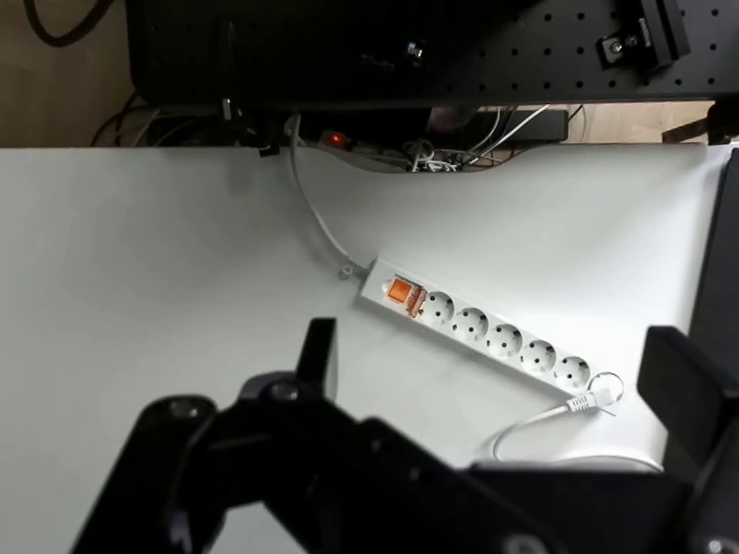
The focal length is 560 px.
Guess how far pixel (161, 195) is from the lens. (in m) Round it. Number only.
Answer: 0.67
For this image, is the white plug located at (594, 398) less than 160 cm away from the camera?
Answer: yep
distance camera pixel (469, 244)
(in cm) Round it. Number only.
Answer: 65
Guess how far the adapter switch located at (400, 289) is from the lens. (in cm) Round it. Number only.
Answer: 64
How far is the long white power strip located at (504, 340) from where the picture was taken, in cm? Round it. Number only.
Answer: 64
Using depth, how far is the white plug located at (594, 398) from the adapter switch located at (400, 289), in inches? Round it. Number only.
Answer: 10
